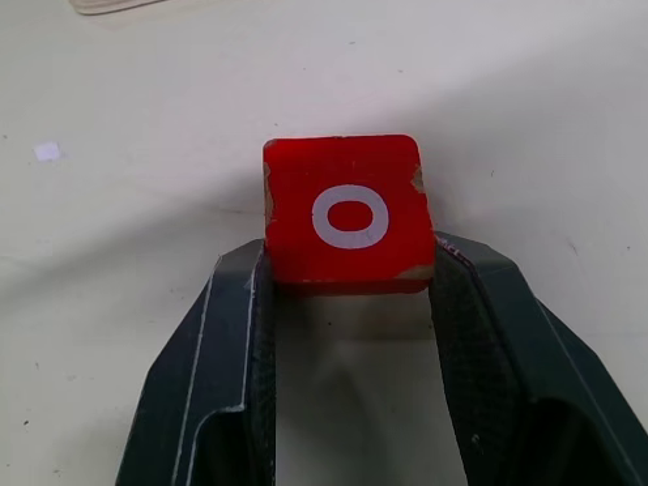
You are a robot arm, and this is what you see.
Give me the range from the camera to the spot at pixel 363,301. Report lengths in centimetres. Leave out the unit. 10.5
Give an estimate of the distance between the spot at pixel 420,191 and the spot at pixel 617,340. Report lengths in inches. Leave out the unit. 2.0
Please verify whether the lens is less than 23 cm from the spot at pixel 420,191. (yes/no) yes
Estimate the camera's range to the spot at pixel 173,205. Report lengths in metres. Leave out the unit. 0.112
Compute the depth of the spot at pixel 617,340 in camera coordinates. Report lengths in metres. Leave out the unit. 0.105
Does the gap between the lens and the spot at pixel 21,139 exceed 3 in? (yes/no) yes
